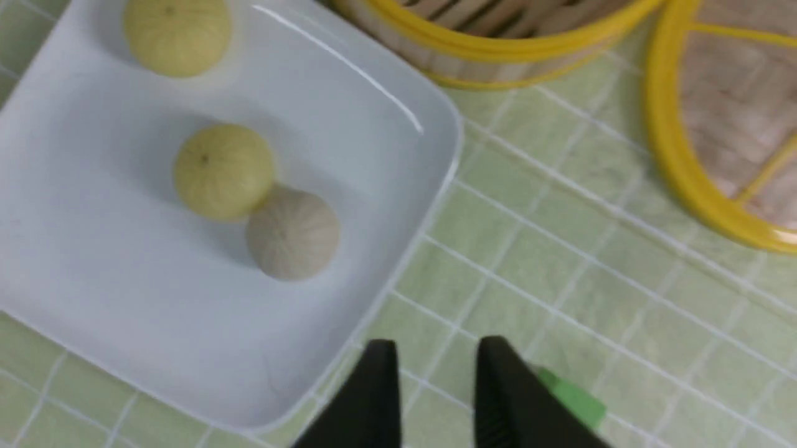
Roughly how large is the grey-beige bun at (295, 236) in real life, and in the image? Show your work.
Real size ≈ 5.3 cm
Opposite edges: (248, 221), (337, 250)
Size in the image = √((337 − 248)² + (250 − 221)²) = 94 px
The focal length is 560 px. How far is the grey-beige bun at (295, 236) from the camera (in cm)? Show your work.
Distance from the camera = focal length × real size ÷ size in the image = 560 × 5.3 ÷ 94 = 31.6 cm
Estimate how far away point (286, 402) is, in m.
0.345
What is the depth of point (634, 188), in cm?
35.6
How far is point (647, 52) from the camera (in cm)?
34.5
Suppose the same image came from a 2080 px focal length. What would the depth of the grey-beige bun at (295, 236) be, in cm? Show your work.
Distance from the camera = focal length × real size ÷ size in the image = 2080 × 5.3 ÷ 94 = 117.3 cm
